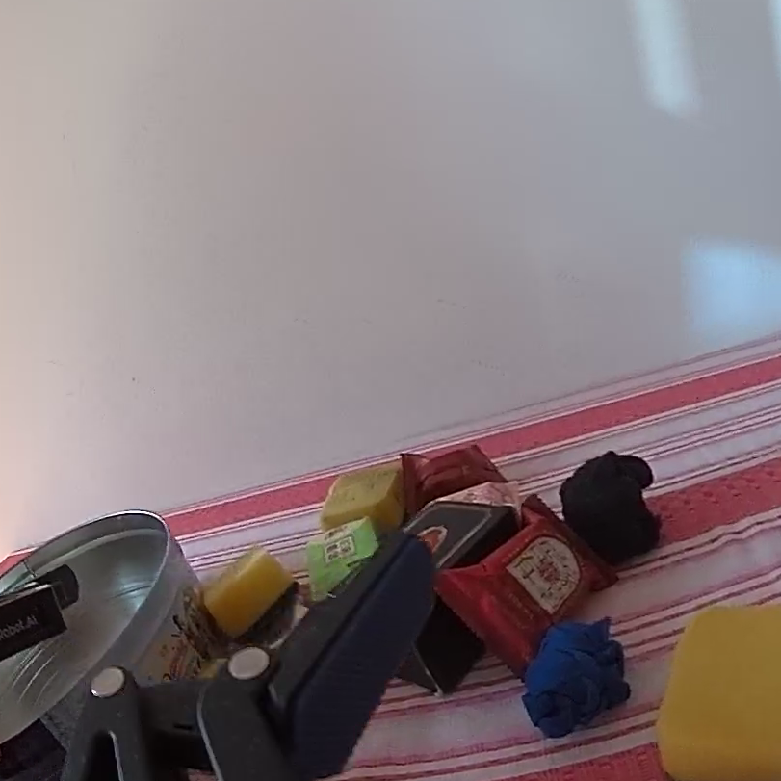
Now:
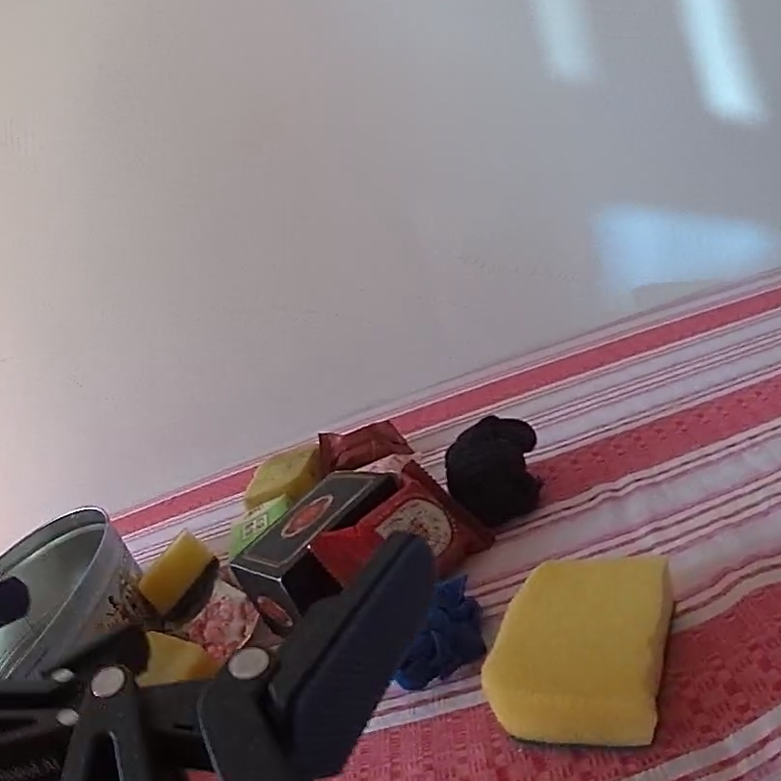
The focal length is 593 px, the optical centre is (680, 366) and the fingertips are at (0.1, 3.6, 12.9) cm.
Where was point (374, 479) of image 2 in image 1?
[492, 512]
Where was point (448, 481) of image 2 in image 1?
[566, 516]
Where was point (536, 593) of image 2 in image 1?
[703, 637]
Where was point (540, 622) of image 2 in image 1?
[712, 667]
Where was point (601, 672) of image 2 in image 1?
[780, 715]
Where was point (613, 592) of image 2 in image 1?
out of view
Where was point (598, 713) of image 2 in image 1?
[778, 756]
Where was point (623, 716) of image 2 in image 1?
out of view
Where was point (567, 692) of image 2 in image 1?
[745, 737]
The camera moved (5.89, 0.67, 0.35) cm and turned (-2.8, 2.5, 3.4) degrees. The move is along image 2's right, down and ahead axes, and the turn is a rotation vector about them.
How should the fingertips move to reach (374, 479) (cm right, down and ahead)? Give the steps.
Same point in image 1: (492, 512)
Lens distortion: too large to triangulate
Depth ≈ 27.7 cm
Right of the camera ≈ -16.1 cm
Down from the camera ≈ 5.9 cm
Offset = (right, down, depth) − fingertips = (-16.1, 5.9, 27.7) − (0.1, 3.6, 12.9) = (-16.2, 2.3, 14.8) cm
Between the fingers? no
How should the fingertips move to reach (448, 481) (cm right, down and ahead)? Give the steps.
Same point in image 1: (566, 516)
Lens distortion: too large to triangulate
Depth ≈ 30.7 cm
Right of the camera ≈ -12.9 cm
Down from the camera ≈ 6.4 cm
Offset = (right, down, depth) − fingertips = (-12.9, 6.4, 30.7) − (0.1, 3.6, 12.9) = (-13.0, 2.8, 17.8) cm
Between the fingers? no
